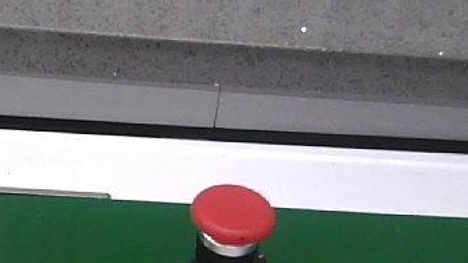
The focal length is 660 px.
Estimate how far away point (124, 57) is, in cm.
53.4
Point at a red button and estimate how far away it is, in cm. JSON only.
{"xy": [229, 212], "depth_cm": 29.4}
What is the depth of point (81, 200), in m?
0.41
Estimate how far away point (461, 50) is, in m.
0.56
